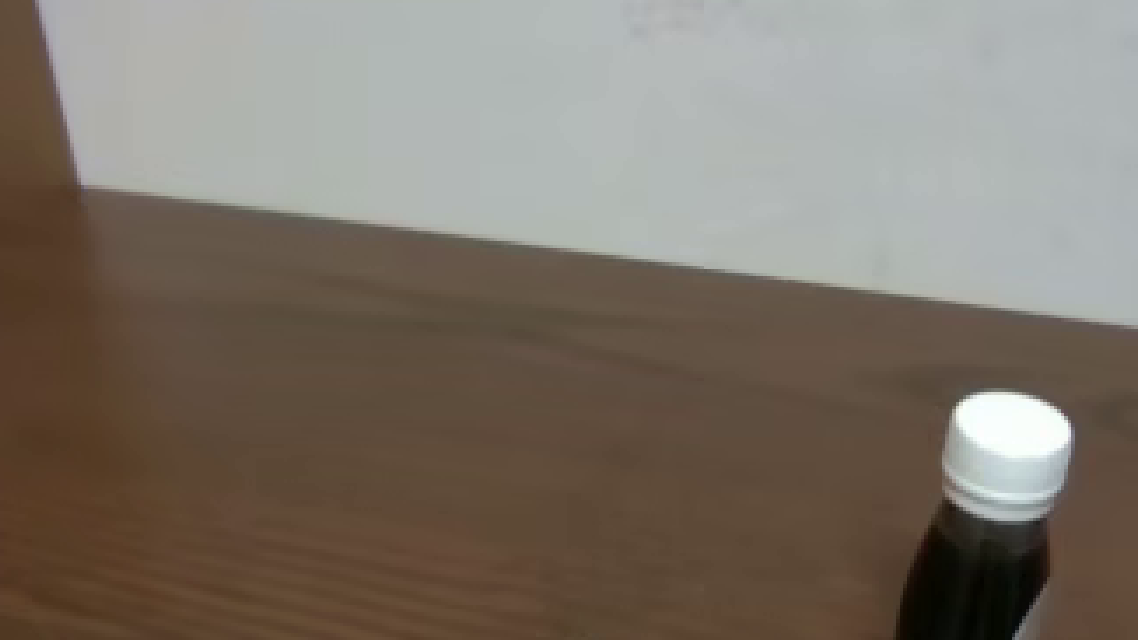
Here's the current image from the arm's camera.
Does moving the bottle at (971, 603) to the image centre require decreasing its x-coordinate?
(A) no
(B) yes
(B)
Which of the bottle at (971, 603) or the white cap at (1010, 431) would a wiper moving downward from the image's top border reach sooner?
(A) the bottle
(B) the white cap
(B)
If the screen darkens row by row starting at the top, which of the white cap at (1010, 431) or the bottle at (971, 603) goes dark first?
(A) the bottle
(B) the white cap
(B)
